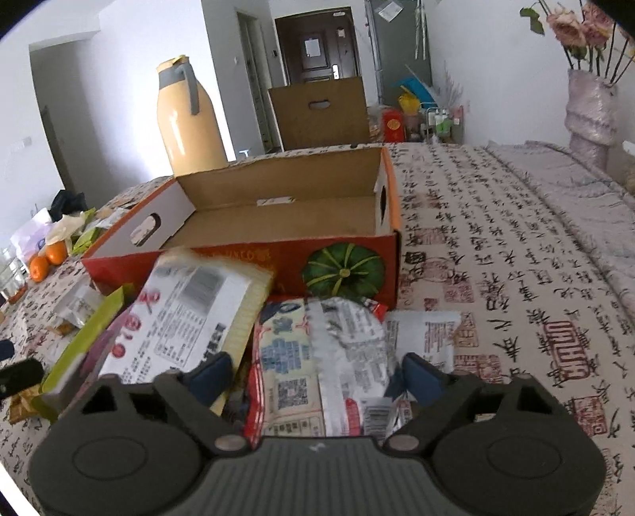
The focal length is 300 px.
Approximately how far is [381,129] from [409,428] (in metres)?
1.959

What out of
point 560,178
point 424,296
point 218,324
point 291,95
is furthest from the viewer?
point 291,95

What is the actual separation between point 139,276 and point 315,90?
1133 millimetres

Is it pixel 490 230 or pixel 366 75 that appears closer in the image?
pixel 490 230

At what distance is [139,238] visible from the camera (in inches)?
15.01

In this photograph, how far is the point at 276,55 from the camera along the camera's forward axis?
3.467 m

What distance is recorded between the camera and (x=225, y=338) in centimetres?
15.2

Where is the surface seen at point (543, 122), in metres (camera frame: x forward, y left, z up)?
(0.679, -0.782, 0.572)

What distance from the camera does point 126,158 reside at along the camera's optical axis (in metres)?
2.747

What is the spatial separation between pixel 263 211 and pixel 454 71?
2087 mm

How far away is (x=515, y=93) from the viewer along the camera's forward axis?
81.3cm

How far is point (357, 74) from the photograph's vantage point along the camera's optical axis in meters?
3.726

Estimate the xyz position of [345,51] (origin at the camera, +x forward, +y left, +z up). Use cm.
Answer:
(349.8, -41.2, 363.7)

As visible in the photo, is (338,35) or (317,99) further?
(338,35)

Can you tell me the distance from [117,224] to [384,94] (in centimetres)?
297.5

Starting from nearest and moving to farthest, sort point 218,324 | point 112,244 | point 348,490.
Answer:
1. point 348,490
2. point 218,324
3. point 112,244

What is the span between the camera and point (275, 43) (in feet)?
11.077

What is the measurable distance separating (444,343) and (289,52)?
510.9 centimetres

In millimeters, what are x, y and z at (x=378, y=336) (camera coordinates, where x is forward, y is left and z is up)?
(153, -31, -26)

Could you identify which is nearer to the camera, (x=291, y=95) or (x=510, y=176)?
(x=510, y=176)

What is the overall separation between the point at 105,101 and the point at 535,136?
393.4cm

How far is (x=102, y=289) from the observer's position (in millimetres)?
266

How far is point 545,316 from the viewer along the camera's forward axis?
7.53 inches
